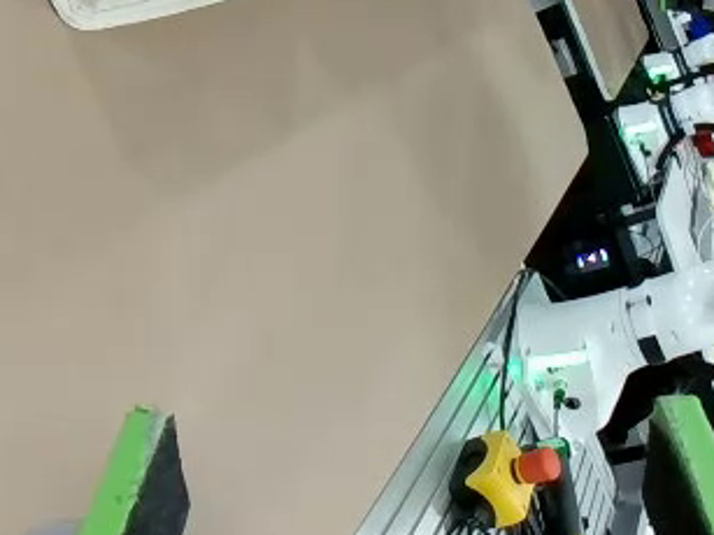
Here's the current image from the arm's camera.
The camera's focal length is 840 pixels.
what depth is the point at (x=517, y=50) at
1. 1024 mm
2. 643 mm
1.

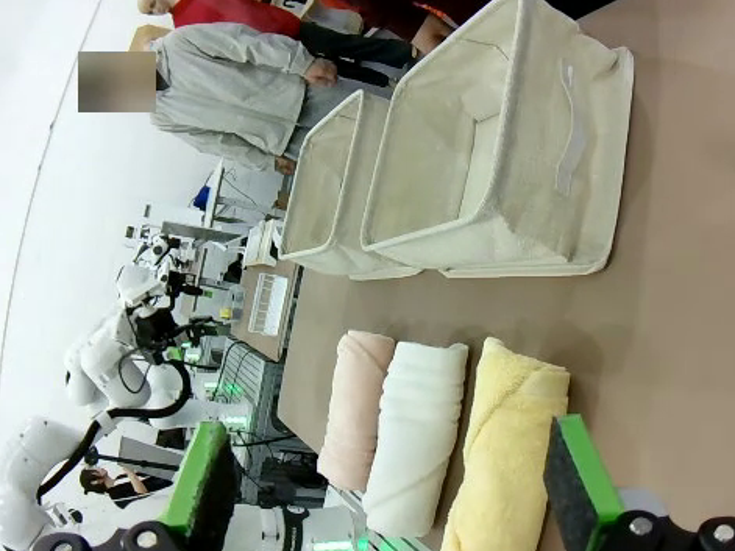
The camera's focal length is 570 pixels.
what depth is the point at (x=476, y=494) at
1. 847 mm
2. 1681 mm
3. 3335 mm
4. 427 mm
4.

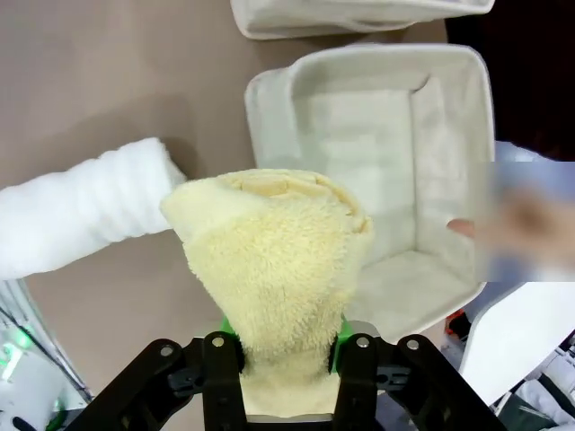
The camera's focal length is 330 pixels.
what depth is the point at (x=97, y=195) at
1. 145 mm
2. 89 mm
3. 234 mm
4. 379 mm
3.

